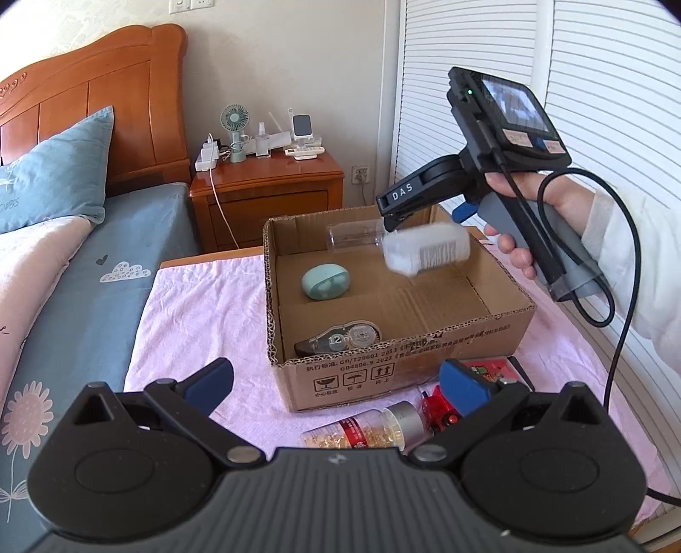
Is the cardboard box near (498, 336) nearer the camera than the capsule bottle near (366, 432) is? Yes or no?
No.
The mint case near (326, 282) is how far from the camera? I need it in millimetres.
The mint case near (326, 282) sits about 367 mm away.
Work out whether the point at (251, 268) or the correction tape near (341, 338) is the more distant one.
It would be the point at (251, 268).
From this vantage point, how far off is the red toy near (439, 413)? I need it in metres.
Its depth is about 0.245 m.
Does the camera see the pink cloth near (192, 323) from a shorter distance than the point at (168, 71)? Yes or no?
Yes.
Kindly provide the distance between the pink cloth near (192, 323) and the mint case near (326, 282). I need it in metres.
approx 0.172 m
